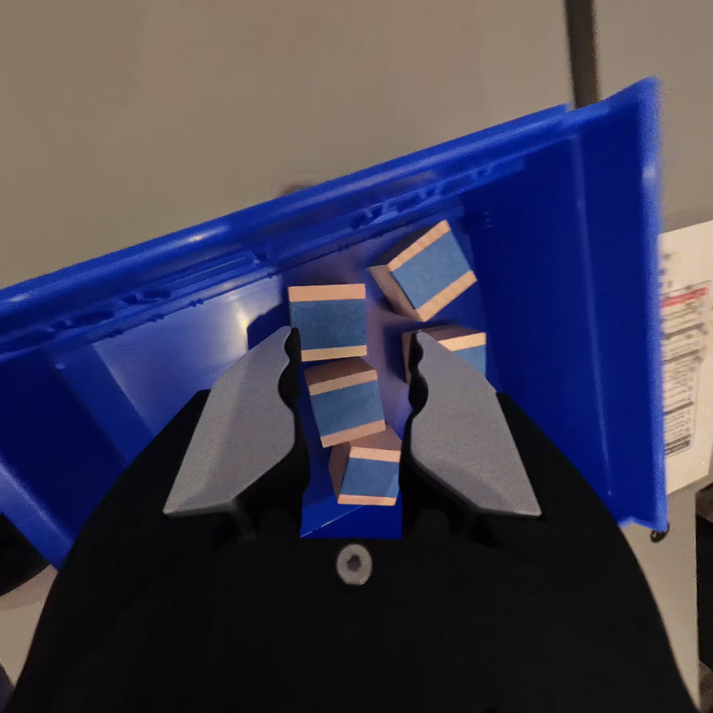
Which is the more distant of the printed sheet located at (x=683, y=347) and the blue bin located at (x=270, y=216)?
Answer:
As for the printed sheet located at (x=683, y=347) and the blue bin located at (x=270, y=216), the farther away is the printed sheet.
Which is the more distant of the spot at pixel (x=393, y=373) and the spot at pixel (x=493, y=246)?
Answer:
As for the spot at pixel (x=393, y=373) and the spot at pixel (x=493, y=246), the farther away is the spot at pixel (x=393, y=373).
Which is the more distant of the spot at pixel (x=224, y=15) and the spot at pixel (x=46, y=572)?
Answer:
As for the spot at pixel (x=224, y=15) and the spot at pixel (x=46, y=572), the farther away is the spot at pixel (x=46, y=572).
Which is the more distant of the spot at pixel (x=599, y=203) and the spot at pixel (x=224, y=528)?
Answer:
As for the spot at pixel (x=599, y=203) and the spot at pixel (x=224, y=528), the farther away is the spot at pixel (x=599, y=203).
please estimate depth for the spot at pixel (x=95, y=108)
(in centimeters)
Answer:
The depth at the spot at pixel (x=95, y=108) is 14.4 cm.
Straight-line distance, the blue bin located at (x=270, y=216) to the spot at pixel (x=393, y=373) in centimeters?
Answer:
The 3D distance between the blue bin located at (x=270, y=216) and the spot at pixel (x=393, y=373) comes to 15.1 cm.
